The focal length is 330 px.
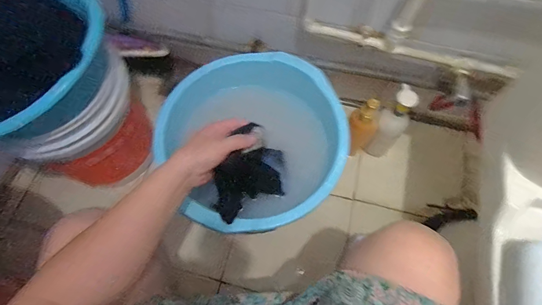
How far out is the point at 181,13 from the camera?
0.98m

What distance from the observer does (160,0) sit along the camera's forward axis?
90.9 centimetres

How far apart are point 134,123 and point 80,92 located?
56.0 centimetres

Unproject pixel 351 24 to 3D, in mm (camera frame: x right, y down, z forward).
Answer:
(179, -285, 721)

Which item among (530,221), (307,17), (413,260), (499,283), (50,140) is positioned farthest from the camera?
(307,17)

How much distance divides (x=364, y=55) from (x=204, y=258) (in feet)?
2.21

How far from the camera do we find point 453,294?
0.38 metres

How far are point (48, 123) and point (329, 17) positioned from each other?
0.58 metres

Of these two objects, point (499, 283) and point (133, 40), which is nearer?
point (499, 283)

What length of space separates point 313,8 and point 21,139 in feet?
1.99

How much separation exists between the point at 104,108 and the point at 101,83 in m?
0.06

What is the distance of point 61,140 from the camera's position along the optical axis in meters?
0.60

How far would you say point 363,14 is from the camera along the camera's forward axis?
2.327 ft

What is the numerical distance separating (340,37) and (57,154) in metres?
0.65

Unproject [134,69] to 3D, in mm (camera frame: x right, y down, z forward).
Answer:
(-417, -253, 989)

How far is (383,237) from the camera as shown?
1.442ft

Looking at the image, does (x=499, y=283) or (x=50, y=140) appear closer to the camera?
(x=499, y=283)

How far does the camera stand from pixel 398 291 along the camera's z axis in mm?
376

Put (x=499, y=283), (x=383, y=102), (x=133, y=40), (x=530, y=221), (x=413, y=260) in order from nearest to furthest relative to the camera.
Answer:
(x=413, y=260) < (x=499, y=283) < (x=530, y=221) < (x=383, y=102) < (x=133, y=40)

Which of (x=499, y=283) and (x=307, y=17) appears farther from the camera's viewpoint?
(x=307, y=17)

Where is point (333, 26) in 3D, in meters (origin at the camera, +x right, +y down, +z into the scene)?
(0.141, -0.283, 0.731)

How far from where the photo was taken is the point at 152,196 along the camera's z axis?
1.328 ft

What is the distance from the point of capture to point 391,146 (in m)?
0.94
